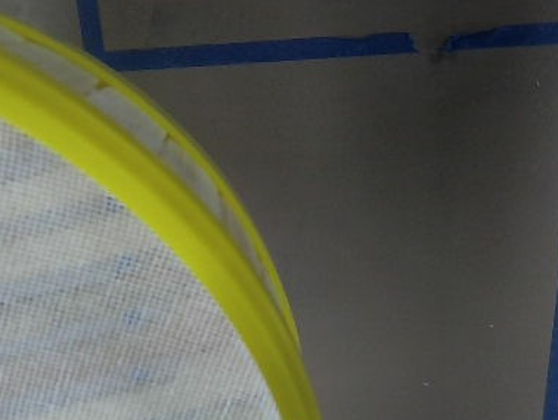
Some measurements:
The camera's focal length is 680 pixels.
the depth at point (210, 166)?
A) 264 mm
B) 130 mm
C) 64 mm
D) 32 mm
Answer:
B
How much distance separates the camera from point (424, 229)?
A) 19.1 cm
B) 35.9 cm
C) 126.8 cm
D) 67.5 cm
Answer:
B
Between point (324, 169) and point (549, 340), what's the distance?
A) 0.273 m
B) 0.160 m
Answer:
B
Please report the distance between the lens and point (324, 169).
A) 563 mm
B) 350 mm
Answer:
B
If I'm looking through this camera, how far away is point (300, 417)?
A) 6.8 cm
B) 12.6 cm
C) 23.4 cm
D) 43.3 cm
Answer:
B
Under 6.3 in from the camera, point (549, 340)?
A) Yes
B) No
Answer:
B
